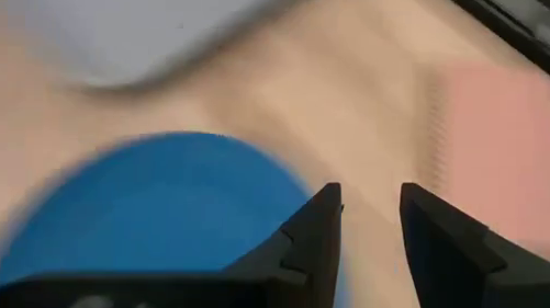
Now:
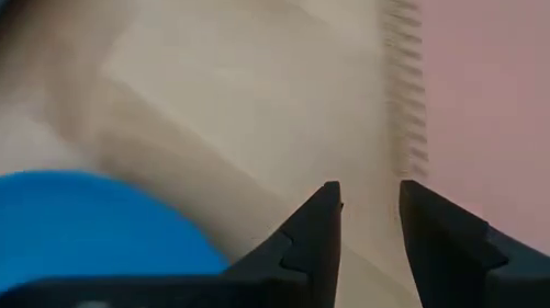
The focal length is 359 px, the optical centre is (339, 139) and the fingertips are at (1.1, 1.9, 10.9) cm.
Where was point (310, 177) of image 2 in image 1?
[368, 175]
